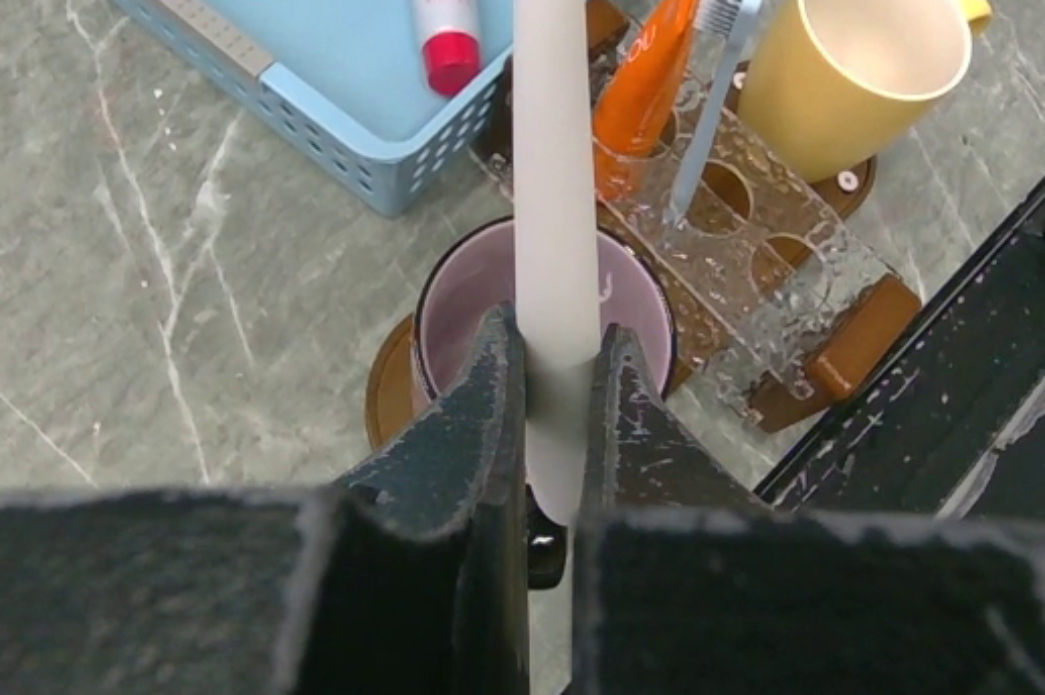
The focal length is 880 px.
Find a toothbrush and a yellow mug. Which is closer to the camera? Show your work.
Toothbrush: pixel (732, 1), depth ≈ 24.6 cm
Yellow mug: pixel (864, 51), depth ≈ 41.6 cm
Compare the depths: 24.6 < 41.6
Closer to the camera: toothbrush
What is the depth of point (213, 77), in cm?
40.8
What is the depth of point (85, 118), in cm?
39.5
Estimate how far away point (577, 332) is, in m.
0.122
